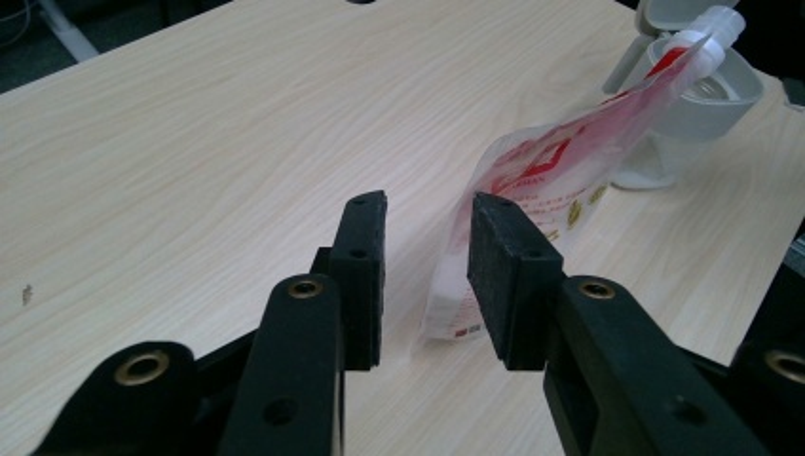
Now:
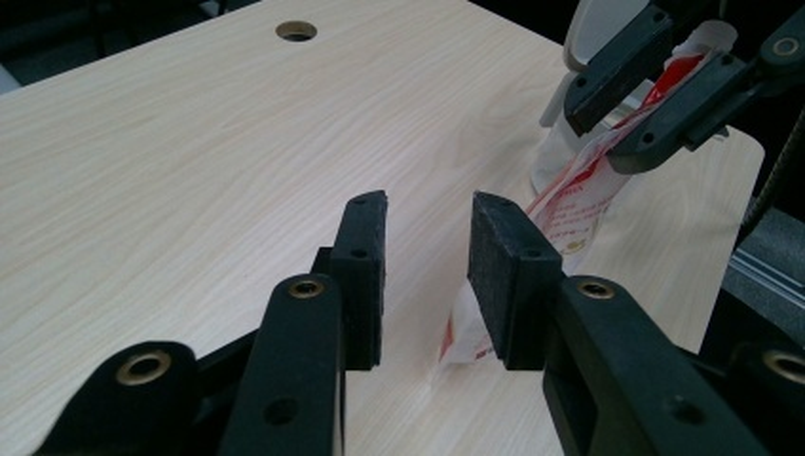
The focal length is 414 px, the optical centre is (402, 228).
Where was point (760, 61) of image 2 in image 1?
out of view
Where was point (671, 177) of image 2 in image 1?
[739, 148]
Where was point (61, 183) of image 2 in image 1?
[156, 136]
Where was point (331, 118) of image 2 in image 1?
[394, 81]
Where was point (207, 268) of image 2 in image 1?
[285, 217]
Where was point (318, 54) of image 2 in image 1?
[381, 16]
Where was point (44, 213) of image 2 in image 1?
[145, 163]
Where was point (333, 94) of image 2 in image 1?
[396, 56]
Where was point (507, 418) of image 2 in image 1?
hidden
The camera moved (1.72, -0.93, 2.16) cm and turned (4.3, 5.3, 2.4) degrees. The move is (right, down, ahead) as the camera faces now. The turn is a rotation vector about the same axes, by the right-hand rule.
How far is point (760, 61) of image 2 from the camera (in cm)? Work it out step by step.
Same point in image 1: out of view, so can't triangulate
Estimated depth ≈ 11.9 cm
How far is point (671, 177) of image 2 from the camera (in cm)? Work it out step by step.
Same point in image 1: (739, 148)
Lens distortion: small
Corrected for the turn = (739, 148) rotated by (-4.3, -5.3, -2.4) degrees = (673, 172)
Parallax in y = 172 − 177 = -5 px, too small to triangulate
Estimated depth ≈ 42.0 cm
